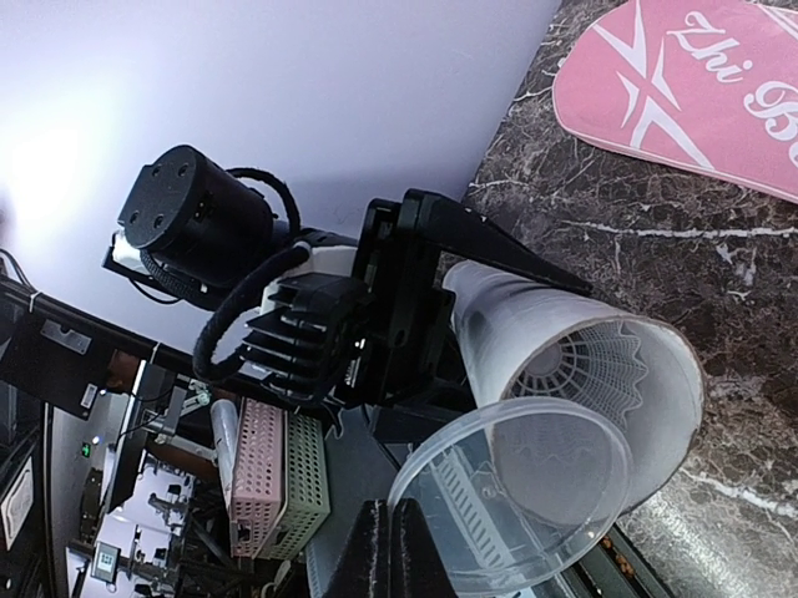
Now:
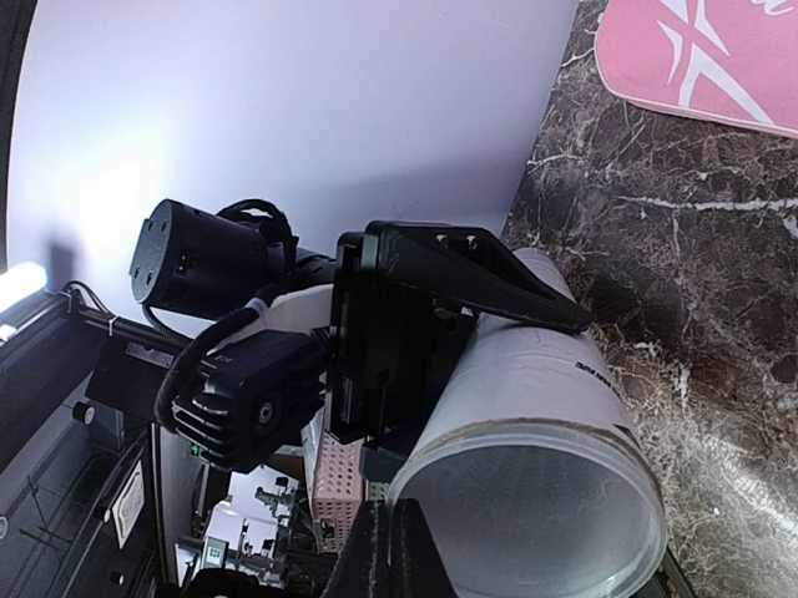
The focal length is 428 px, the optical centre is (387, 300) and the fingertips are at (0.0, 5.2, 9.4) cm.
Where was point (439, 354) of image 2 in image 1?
[436, 326]
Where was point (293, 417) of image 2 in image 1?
[343, 360]
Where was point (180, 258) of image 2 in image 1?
[198, 204]
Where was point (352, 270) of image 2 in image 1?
[378, 234]
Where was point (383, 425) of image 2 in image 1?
[385, 390]
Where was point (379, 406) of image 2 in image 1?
[382, 373]
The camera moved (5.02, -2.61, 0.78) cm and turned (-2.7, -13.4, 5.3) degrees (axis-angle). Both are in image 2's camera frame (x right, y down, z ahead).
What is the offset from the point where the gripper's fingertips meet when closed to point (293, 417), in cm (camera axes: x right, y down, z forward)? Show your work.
Same point in image 1: (343, 360)
Lens distortion: small
Corrected for the turn = (343, 360) rotated by (2.7, 13.4, -5.3) degrees = (448, 339)
Shift in x = 448 - 293 = 155 px
Pixels from centre = 448 - 387 = 61 px
Depth = (focal length * move right - pixels from centre * move ahead) / shift = (428 * 5.02 - 61 * 0.78) / 155 = (2148.56 - 47.58) / 155 = 2100.98 / 155 = 13.6 cm
Right of the camera ~ -3.1 cm
Down from the camera ~ 3.9 cm
Offset = (right, down, depth) - fingertips = (-3.1, 3.9, 13.6) - (0.0, 5.2, 9.4) = (-3.1, -1.3, 4.2) cm
If I closed now, would that point be between the fingertips? no
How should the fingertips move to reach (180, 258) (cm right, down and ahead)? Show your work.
Same point in image 1: (198, 204)
Lens distortion: significant, but it mostly cancels in the depth
Corrected for the turn = (198, 204) rotated by (2.7, 13.4, -5.3) degrees = (299, 203)
Shift in x = 299 - 180 = 119 px
Pixels from centre = 299 - 387 = -88 px
Depth = (focal length * move right - pixels from centre * move ahead) / shift = (428 * 5.02 - (-88) * 0.78) / 119 = (2148.56 - (-68.64)) / 119 = 2217.2 / 119 = 18.6 cm
Right of the camera ~ -9.8 cm
Down from the camera ~ -2.0 cm
Offset = (right, down, depth) - fingertips = (-9.8, -2.0, 18.6) - (0.0, 5.2, 9.4) = (-9.8, -7.2, 9.2) cm
If I closed now, would that point be between the fingertips? no
